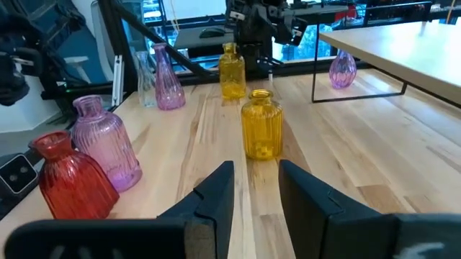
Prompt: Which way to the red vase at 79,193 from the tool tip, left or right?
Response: left

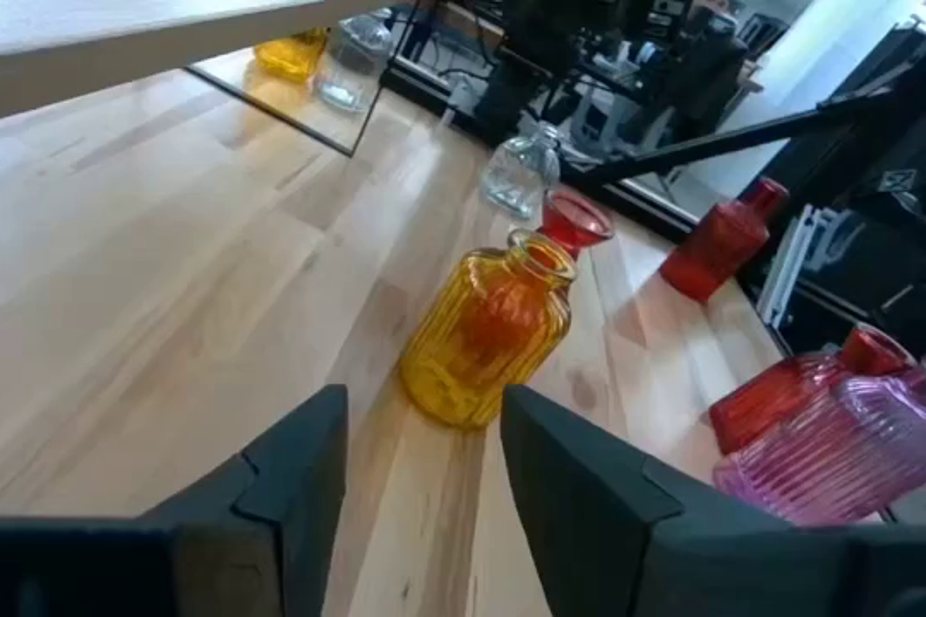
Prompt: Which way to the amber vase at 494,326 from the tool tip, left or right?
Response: right

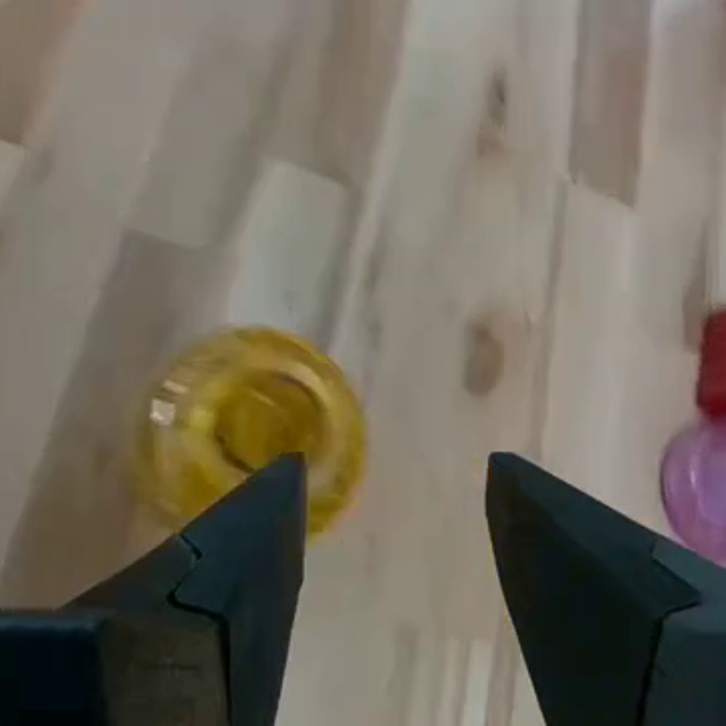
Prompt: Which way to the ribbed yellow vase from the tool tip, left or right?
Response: left

